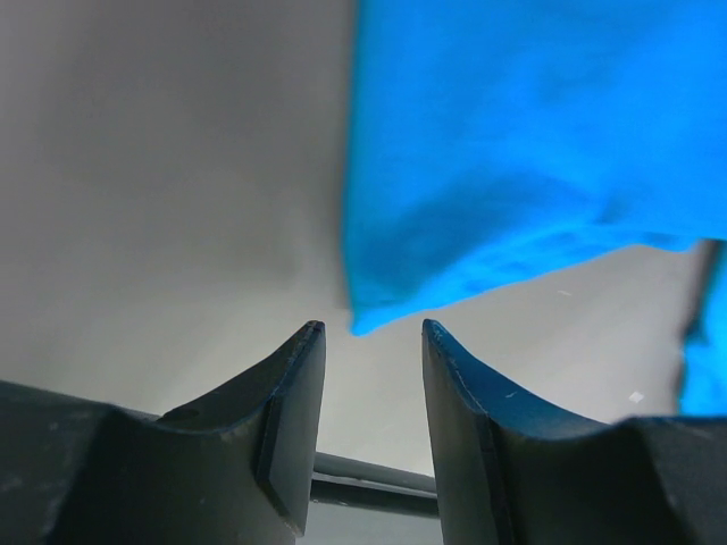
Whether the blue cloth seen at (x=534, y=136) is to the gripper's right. yes
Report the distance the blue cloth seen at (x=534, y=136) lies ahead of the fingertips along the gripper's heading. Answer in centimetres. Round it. 5
